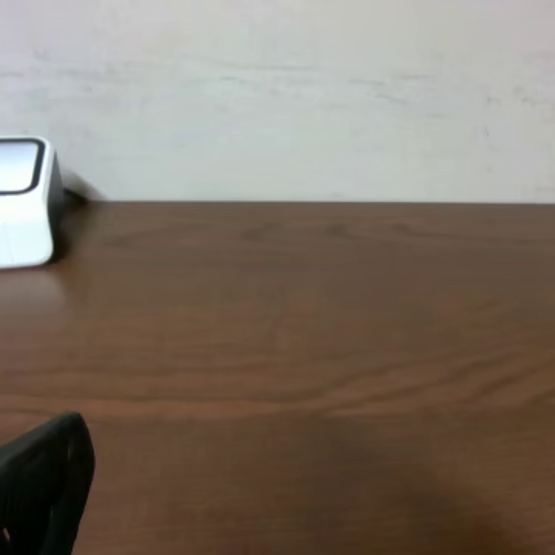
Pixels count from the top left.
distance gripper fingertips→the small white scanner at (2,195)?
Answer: 45 centimetres
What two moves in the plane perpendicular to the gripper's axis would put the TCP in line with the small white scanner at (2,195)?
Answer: 29 centimetres left, 4 centimetres down
